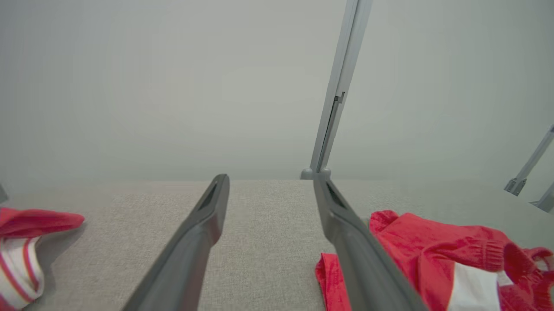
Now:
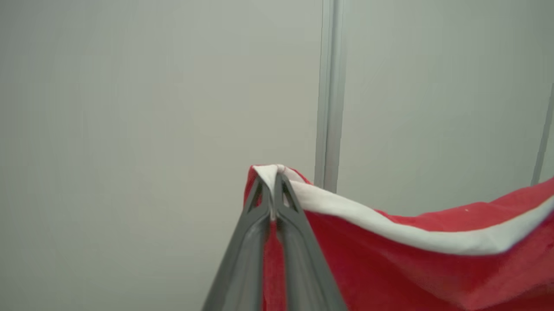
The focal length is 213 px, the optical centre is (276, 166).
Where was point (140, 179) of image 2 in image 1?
[203, 23]
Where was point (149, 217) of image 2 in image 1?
[207, 59]
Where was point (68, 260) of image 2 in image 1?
[149, 83]
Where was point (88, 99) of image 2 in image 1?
out of view
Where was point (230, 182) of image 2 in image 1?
[272, 40]
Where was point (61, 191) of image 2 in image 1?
[147, 23]
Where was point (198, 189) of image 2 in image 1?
[246, 41]
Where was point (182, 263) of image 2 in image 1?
[229, 105]
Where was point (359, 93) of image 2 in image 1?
out of view
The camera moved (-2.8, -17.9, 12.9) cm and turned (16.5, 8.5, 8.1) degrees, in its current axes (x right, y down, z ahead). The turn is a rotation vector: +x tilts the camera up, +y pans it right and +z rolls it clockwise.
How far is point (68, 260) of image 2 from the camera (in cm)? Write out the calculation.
Same point in image 1: (149, 83)
Lens distortion: too large to triangulate
Estimated depth ≈ 36.4 cm
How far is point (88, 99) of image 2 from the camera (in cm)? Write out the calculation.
Same point in image 1: out of view, so can't triangulate
Estimated depth ≈ 33.4 cm
